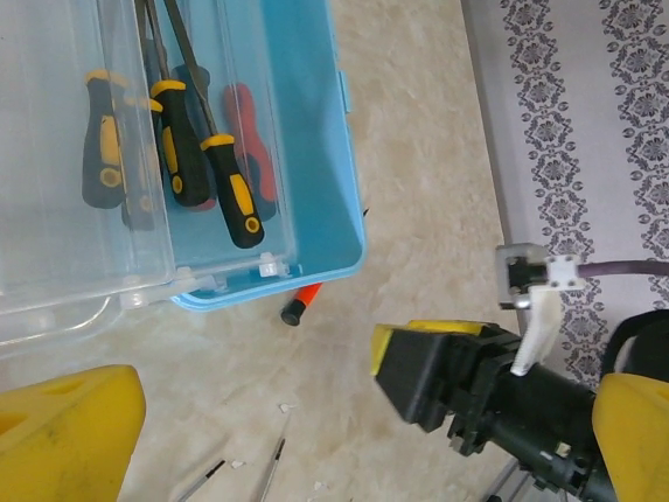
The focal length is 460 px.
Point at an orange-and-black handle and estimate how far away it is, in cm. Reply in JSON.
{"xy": [180, 143], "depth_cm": 21.8}
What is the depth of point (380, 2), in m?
0.523
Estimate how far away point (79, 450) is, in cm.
7.5
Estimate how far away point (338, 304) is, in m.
0.407
